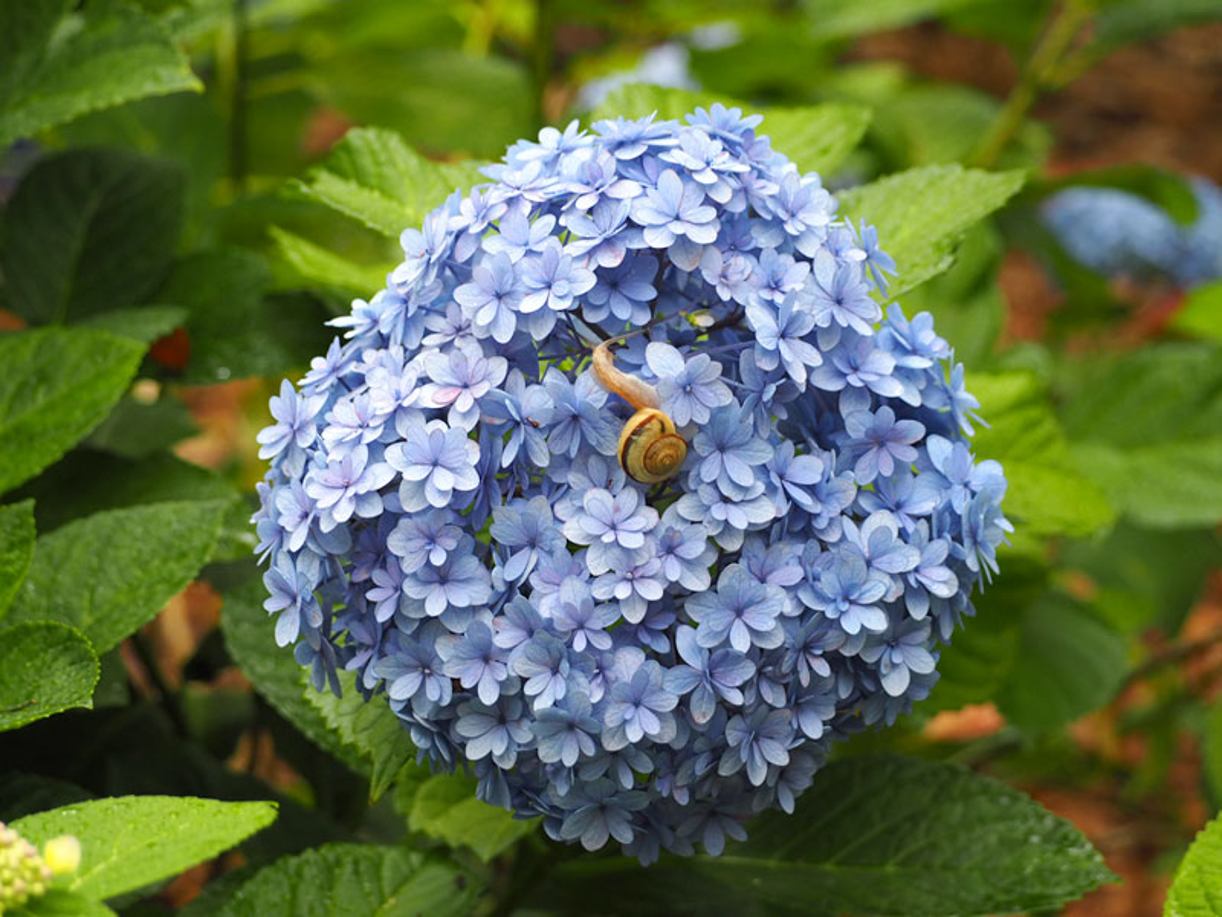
Find the depth of the green leaf @ x=781, y=123. [inches] Tell me briefly.

I'd say 21.6 inches.

In this picture, how far from the camera is pixel x=75, y=419 in inches? Tell me briefly.

Close to 19.7 inches.

How far back from the lens is the blue hydrangea bloom @ x=604, y=564 in inches? Tell me briefly.

Its depth is about 15.7 inches.

What's the distance to pixel x=437, y=356 from the camera position in inches? Tell me briefly.

It's roughly 16.5 inches from the lens.

How far does the camera sit from pixel x=139, y=217 in inches? Tell me briefly.

Its depth is about 23.5 inches.

What's the camera depth reading for pixel x=895, y=654 in inches? Tell me briefly.

It's about 16.5 inches away.

